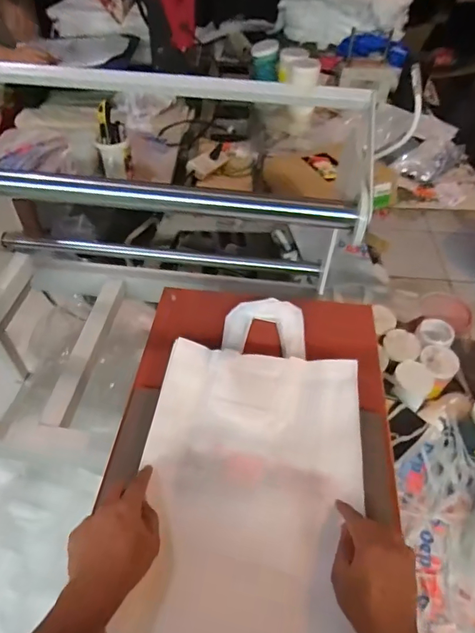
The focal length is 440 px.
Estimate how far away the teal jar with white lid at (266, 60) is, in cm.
155.0
